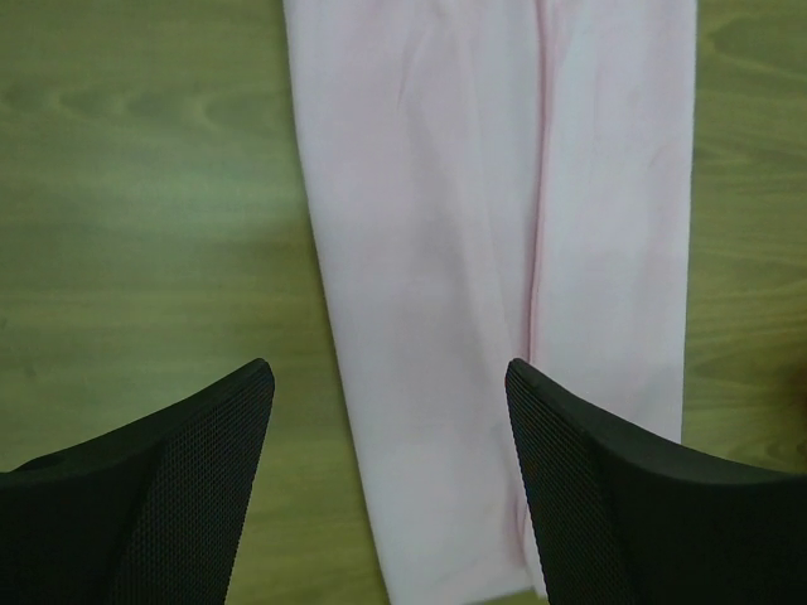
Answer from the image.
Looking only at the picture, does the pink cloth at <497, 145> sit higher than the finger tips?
yes
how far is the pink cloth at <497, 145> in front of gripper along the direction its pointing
around 17.0 centimeters
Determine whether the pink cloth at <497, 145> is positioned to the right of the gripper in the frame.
yes
